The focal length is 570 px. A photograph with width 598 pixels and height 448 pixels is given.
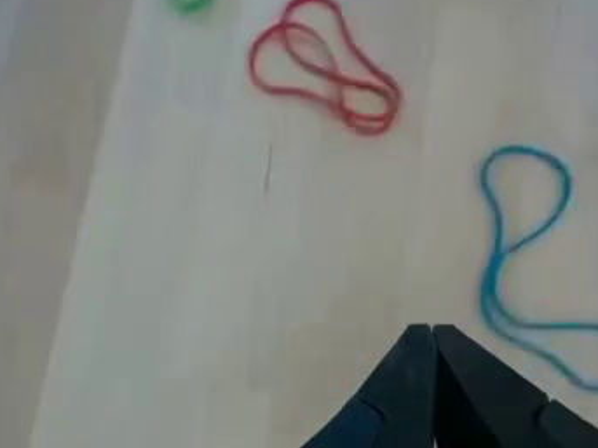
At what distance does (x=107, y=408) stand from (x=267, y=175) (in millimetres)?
117

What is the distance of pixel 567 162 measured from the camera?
25.1 cm

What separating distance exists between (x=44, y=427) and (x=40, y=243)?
75 millimetres

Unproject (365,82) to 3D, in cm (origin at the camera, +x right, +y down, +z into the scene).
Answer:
(3.1, -6.5, 26.0)

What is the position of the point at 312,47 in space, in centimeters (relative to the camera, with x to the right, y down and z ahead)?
(0.7, -8.1, 26.4)

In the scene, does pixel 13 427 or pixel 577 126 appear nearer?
pixel 13 427

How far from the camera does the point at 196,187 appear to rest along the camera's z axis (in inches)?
9.91

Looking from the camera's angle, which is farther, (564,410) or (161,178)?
(161,178)

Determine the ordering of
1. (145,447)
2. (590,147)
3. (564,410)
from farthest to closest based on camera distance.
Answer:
1. (590,147)
2. (145,447)
3. (564,410)

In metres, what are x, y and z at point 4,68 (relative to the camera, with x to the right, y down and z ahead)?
(-0.128, -0.067, 0.264)

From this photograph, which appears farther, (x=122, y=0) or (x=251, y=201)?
(x=122, y=0)

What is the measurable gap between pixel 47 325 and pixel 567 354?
0.22 metres

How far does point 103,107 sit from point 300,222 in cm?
10.0

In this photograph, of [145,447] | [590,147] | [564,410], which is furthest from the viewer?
[590,147]

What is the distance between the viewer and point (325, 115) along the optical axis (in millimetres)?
257

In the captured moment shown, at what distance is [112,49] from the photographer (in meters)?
0.27

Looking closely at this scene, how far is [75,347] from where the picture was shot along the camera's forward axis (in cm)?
23.8

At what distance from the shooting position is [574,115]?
25.5 cm

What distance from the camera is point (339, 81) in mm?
261

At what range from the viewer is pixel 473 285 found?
0.24 m

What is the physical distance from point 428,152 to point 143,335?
14.6 cm

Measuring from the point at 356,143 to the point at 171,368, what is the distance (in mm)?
125

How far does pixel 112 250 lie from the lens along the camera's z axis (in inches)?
9.71
